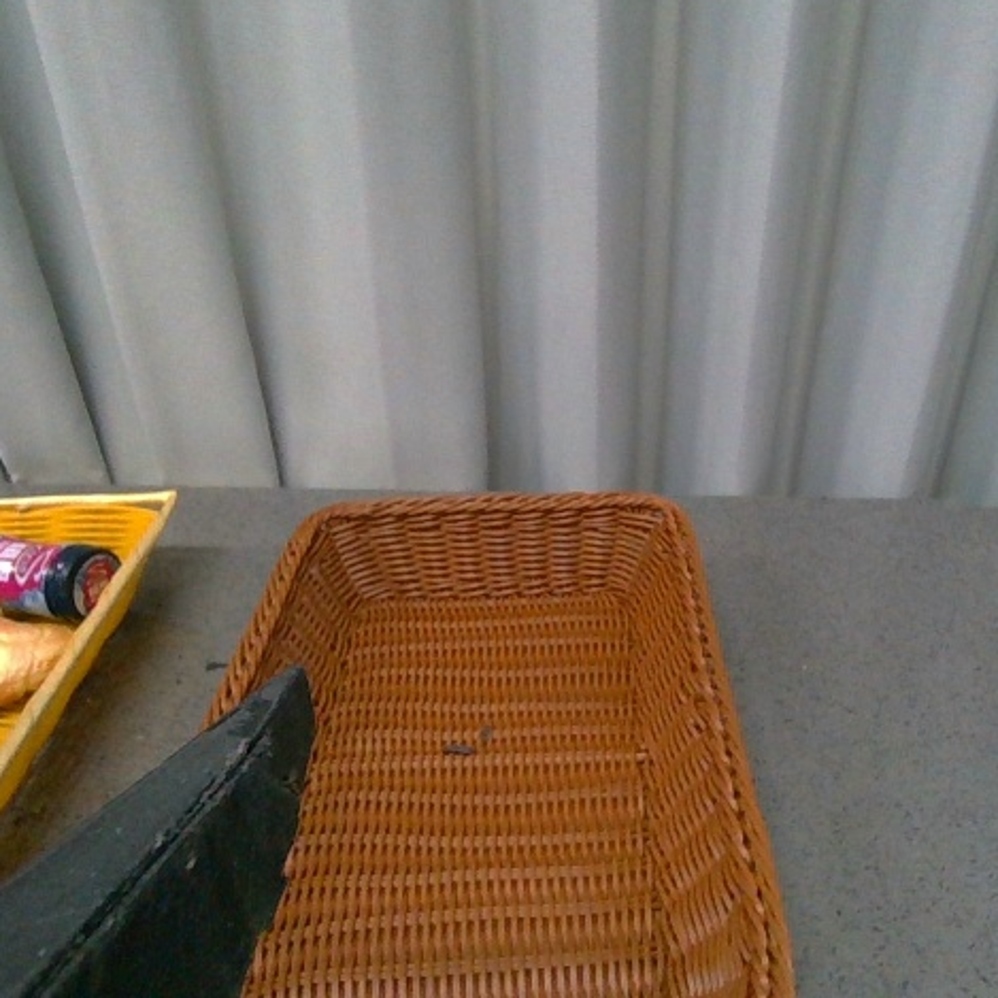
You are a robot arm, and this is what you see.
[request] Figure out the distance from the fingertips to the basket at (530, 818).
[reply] Estimated at 0.335m.
